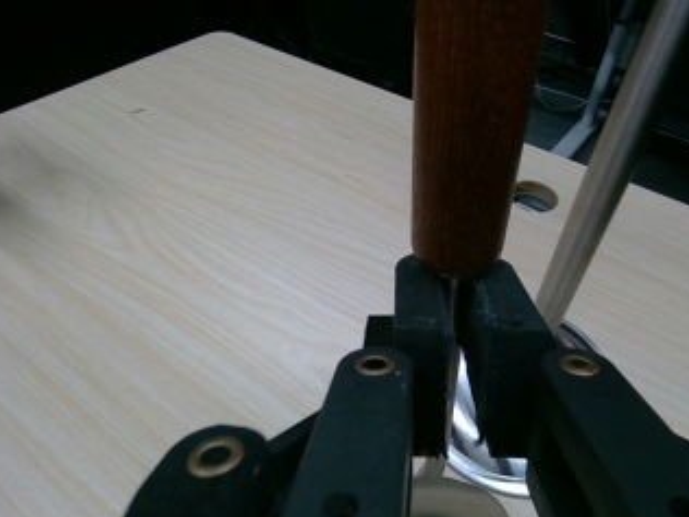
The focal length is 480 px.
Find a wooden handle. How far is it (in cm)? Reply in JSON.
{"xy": [478, 35], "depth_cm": 6.5}
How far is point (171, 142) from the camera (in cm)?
50.9
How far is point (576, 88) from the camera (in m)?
1.982
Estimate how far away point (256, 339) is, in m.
0.348
